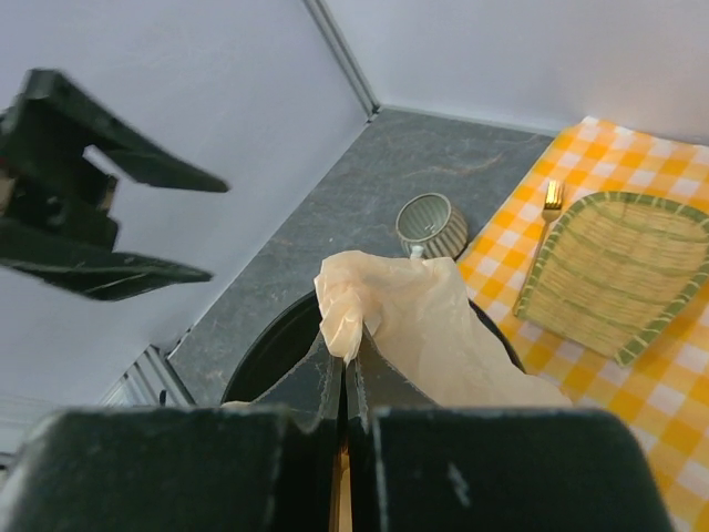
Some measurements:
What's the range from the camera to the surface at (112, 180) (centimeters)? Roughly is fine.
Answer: 31 cm
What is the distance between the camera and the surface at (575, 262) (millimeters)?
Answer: 540 mm
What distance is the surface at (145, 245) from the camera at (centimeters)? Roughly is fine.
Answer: 81 cm
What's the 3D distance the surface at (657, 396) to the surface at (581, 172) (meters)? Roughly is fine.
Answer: 0.33 m
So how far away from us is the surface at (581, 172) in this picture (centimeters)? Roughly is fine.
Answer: 62 cm
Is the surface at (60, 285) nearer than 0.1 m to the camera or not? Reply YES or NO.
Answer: NO
